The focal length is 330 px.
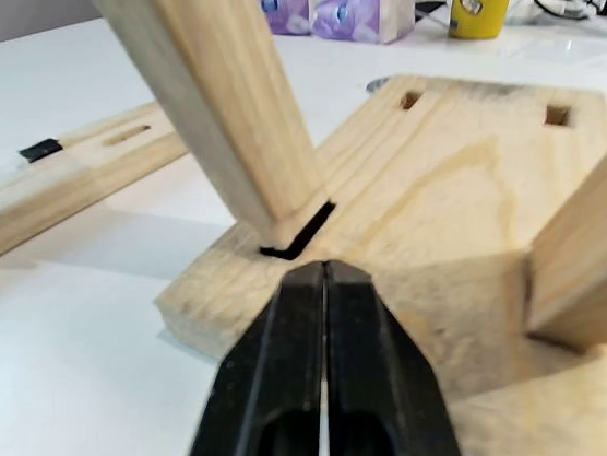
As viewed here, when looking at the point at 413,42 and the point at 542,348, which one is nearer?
the point at 542,348

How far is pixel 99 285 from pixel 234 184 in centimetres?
9.0

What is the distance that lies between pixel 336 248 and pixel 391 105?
0.431 feet

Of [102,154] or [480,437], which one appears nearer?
[480,437]

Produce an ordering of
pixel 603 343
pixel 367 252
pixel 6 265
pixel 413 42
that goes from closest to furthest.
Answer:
1. pixel 603 343
2. pixel 367 252
3. pixel 6 265
4. pixel 413 42

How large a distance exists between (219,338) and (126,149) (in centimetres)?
16.2

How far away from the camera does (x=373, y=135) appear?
0.603 ft

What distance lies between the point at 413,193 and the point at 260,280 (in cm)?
7.4

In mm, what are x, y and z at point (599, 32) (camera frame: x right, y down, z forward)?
(399, -263, 449)

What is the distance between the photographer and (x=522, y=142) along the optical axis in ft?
0.53

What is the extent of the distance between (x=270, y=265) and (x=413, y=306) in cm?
5.0

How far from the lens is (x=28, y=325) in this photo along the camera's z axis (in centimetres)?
13.2

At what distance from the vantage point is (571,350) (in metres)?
0.08

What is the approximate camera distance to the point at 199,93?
0.08 m

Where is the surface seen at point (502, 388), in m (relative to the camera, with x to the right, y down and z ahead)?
(0.048, 0.038, 0.075)

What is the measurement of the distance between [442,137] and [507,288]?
0.331 feet

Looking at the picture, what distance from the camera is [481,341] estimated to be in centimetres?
8.5

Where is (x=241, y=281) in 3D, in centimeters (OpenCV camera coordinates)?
(-2.1, 1.8, 11.3)

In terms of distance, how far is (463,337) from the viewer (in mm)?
86

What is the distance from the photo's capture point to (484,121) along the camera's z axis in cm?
18.3

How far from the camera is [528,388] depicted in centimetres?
7.4

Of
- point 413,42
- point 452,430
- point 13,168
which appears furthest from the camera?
point 413,42

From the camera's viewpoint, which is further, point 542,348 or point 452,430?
point 542,348
